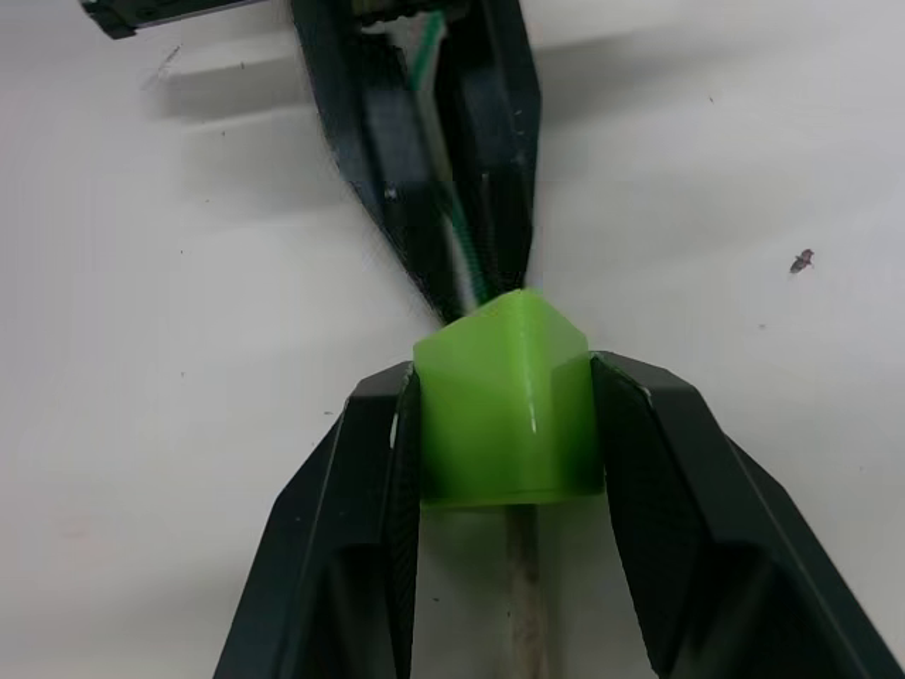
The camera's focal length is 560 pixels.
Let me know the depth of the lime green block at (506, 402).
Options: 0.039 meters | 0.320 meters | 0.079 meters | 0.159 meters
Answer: 0.079 meters
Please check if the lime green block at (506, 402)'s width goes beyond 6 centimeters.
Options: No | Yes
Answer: No
